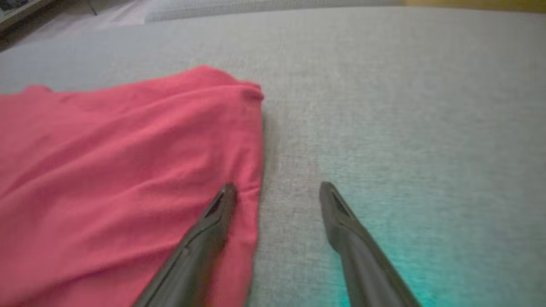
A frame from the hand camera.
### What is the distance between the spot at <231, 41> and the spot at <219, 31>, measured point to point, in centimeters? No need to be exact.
4 centimeters

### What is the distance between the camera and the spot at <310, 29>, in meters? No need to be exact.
0.20 meters

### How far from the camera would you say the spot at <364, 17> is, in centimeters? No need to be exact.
20 centimeters

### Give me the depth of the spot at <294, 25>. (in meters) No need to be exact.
0.21 meters

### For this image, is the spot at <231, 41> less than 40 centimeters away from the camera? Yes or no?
yes

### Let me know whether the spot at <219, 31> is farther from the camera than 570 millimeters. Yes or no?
no

